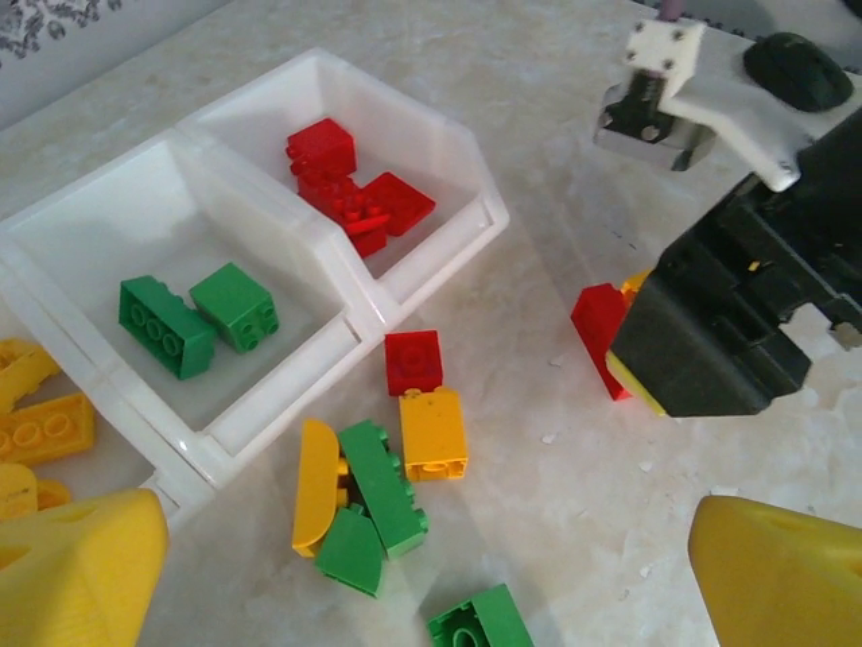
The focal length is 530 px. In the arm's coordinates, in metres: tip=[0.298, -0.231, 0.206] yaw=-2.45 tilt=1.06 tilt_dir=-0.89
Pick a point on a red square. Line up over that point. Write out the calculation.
Red square: pixel (411, 361)
Where the gripper would land: (418, 628)
Offset right in the picture ~ -0.005 m
Offset up in the picture ~ 0.134 m
Picture right, in the arm's axes = (cos(yaw), sin(yaw)) = (cos(-2.45), sin(-2.45)) = (-0.770, -0.638)
Picture up, in the arm's axes = (-sin(yaw), cos(yaw)) = (0.638, -0.770)
Move = offset right * picture right + offset up * picture up = -0.005 * (-0.770, -0.638) + 0.134 * (0.638, -0.770) = (0.089, -0.100) m
New position = tip + move = (0.298, -0.231) + (0.089, -0.100) = (0.387, -0.331) m
Distance to move = sqrt(0.089**2 + (-0.100)**2) = 0.134 m
Lined up before moving (within 0.02 m)? 0.134 >= 0.02, so no
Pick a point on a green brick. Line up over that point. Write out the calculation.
Green brick: pixel (478, 628)
Where the gripper would land: (418, 628)
Offset right in the picture ~ 0.027 m
Offset up in the picture ~ -0.002 m
Picture right, in the arm's axes = (cos(yaw), sin(yaw)) = (cos(-2.45), sin(-2.45)) = (-0.770, -0.638)
Picture up, in the arm's axes = (-sin(yaw), cos(yaw)) = (0.638, -0.770)
Move = offset right * picture right + offset up * picture up = 0.027 * (-0.770, -0.638) + (-0.002) * (0.638, -0.770) = (-0.022, -0.016) m
New position = tip + move = (0.298, -0.231) + (-0.022, -0.016) = (0.276, -0.247) m
Distance to move = sqrt((-0.022)**2 + (-0.016)**2) = 0.027 m
Lined up before moving (within 0.02 m)? 0.027 >= 0.02, so no
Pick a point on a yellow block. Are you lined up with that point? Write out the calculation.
Yellow block: pixel (434, 432)
Where the gripper would land: (418, 628)
Offset right in the picture ~ 0.008 m
Offset up in the picture ~ 0.086 m
Picture right, in the arm's axes = (cos(yaw), sin(yaw)) = (cos(-2.45), sin(-2.45)) = (-0.770, -0.638)
Picture up, in the arm's axes = (-sin(yaw), cos(yaw)) = (0.638, -0.770)
Move = offset right * picture right + offset up * picture up = 0.008 * (-0.770, -0.638) + 0.086 * (0.638, -0.770) = (0.049, -0.071) m
New position = tip + move = (0.298, -0.231) + (0.049, -0.071) = (0.347, -0.302) m
Distance to move = sqrt(0.049**2 + (-0.071)**2) = 0.086 m
Lined up (within 0.02 m)? 0.086 >= 0.02, so no
